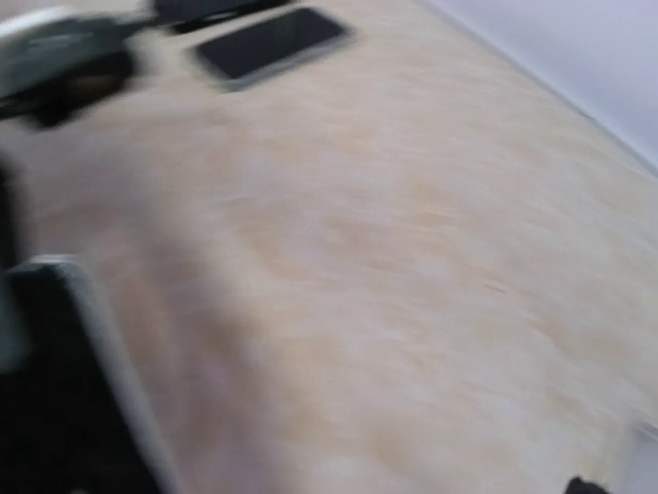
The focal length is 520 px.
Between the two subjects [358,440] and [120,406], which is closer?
[120,406]

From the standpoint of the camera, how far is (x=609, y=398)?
0.905 ft

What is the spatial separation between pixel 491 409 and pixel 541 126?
271 millimetres

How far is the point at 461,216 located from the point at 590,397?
5.74 inches

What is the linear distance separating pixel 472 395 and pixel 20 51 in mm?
265

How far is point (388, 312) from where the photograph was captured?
302 millimetres

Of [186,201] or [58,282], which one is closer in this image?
[58,282]

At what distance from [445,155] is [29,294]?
1.019 feet

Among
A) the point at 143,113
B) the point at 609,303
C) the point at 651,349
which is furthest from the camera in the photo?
the point at 143,113

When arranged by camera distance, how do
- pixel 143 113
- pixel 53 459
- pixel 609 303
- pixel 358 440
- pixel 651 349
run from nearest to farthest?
pixel 53 459 < pixel 358 440 < pixel 651 349 < pixel 609 303 < pixel 143 113

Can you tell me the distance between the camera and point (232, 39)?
461 mm

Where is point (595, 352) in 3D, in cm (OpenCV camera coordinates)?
(16.6, 6.4, 29.5)

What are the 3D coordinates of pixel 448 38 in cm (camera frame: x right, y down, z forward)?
(12.9, -21.5, 51.2)

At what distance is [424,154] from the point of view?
39.1cm

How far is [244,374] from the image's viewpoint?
0.27 m

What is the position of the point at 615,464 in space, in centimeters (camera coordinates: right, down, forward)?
(15.9, 11.8, 25.1)

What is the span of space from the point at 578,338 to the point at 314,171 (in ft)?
0.68

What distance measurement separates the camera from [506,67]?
48.8 centimetres

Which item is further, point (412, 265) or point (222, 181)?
point (222, 181)

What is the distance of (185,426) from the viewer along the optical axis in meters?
0.25

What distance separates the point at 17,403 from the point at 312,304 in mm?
171

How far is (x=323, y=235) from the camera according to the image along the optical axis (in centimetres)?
33.4

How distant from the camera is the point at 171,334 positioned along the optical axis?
0.28m
